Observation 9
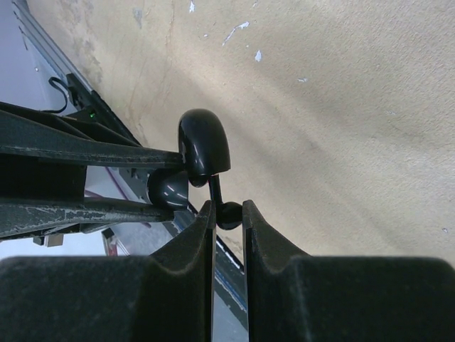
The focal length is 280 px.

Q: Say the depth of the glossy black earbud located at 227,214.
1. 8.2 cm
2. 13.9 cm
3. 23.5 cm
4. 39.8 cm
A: 2
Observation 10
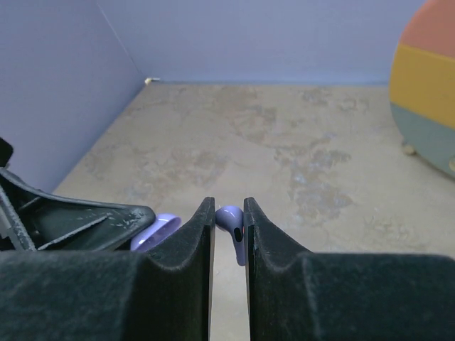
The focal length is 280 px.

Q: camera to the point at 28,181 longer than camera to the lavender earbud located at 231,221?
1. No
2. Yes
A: 2
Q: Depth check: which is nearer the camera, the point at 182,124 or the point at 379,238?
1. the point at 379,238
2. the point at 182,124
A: 1
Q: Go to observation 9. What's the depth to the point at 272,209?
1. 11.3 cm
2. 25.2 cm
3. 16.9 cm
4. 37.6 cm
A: 2
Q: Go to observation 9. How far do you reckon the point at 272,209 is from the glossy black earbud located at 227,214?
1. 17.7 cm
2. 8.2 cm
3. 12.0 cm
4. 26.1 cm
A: 3
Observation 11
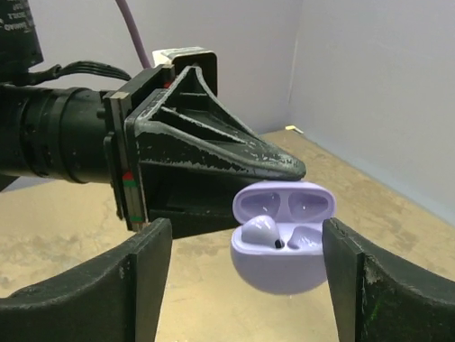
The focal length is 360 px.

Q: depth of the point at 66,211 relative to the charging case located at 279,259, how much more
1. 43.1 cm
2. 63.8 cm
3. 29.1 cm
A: 1
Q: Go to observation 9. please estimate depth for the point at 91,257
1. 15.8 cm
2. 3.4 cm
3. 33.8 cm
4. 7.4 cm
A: 2
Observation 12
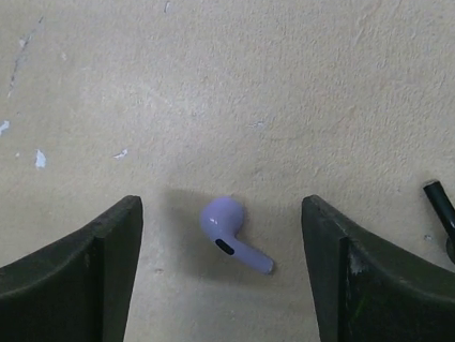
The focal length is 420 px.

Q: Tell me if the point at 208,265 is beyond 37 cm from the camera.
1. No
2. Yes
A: 1
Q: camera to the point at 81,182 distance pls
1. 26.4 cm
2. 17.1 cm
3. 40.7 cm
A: 2
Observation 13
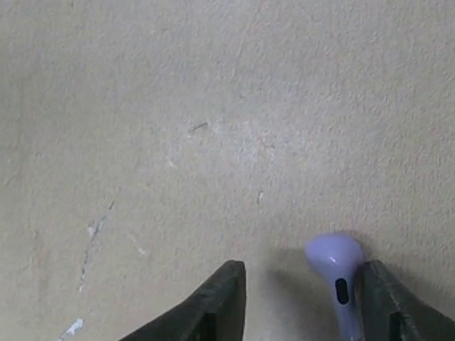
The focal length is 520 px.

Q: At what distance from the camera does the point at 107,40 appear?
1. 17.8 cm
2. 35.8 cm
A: 1
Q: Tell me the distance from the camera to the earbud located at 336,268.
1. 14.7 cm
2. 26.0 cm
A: 1
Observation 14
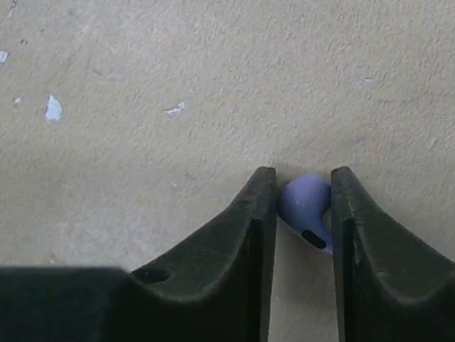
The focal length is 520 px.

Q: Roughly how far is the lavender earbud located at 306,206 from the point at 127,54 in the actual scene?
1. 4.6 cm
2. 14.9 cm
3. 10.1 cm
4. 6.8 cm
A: 4
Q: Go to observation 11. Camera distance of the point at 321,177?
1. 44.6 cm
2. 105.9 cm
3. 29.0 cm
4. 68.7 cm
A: 4
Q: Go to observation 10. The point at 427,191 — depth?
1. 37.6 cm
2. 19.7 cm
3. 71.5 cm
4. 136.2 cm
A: 1
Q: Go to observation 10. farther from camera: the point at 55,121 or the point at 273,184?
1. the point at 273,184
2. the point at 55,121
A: 2
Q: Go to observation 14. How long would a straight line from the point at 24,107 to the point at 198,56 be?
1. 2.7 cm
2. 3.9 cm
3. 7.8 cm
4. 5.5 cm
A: 4
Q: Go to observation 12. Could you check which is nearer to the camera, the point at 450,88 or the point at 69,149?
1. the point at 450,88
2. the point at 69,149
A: 1
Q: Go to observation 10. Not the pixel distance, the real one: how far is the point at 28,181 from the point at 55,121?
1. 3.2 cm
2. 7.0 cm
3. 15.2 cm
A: 3
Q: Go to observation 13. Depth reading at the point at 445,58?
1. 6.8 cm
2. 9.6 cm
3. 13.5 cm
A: 3
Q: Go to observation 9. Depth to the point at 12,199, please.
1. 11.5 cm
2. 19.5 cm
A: 1
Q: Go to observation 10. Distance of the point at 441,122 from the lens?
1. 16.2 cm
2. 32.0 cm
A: 2
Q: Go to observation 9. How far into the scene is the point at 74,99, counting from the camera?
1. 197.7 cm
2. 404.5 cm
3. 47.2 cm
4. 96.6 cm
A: 3
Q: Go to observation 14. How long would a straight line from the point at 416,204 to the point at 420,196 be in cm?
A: 0.3 cm
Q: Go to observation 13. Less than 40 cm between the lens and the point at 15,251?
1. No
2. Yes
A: 2
